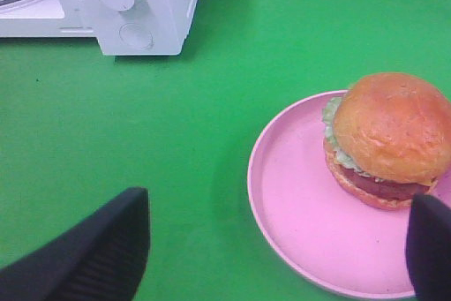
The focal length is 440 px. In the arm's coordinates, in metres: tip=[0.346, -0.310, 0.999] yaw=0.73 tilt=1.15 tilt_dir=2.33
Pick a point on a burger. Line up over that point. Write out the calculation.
Burger: at (393, 136)
Spot straight below the gripper: below the picture
Offset right in the picture ≈ 0.077 m
Offset up in the picture ≈ 0.153 m
Picture right, in the arm's axes = (cos(yaw), sin(yaw)) = (cos(0.73), sin(0.73)) = (0.745, 0.667)
Picture up, in the arm's axes = (-sin(yaw), cos(yaw)) = (-0.667, 0.745)
Move = offset right × picture right + offset up × picture up = 0.077 × (0.745, 0.667) + 0.153 × (-0.667, 0.745) = (-0.045, 0.165) m
Target = tip + move = (0.346, -0.310) + (-0.045, 0.165) = (0.301, -0.145) m
Length of the move = √((-0.045)² + 0.165²) = 0.171 m
Lined up before the move (within 0.02 m)? 0.171 ≥ 0.02, so no
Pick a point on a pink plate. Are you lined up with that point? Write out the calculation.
Pink plate: at (295, 237)
Spot straight below the gripper: below the picture
Offset right in the picture ≈ -0.001 m
Offset up in the picture ≈ 0.122 m
Picture right, in the arm's axes = (cos(yaw), sin(yaw)) = (cos(0.73), sin(0.73)) = (0.745, 0.667)
Picture up, in the arm's axes = (-sin(yaw), cos(yaw)) = (-0.667, 0.745)
Move = offset right × picture right + offset up × picture up = -0.001 × (0.745, 0.667) + 0.122 × (-0.667, 0.745) = (-0.082, 0.090) m
Target = tip + move = (0.346, -0.310) + (-0.082, 0.090) = (0.264, -0.220) m
Length of the move = √((-0.082)² + 0.090²) = 0.122 m
Lined up (within 0.02 m)? 0.122 ≥ 0.02, so no
